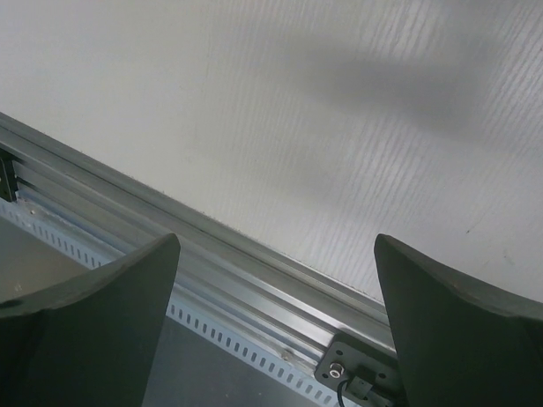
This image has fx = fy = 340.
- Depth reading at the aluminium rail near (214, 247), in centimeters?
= 32.4
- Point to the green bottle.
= not found
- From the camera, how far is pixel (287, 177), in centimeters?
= 25.4
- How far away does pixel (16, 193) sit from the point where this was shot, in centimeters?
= 42.7
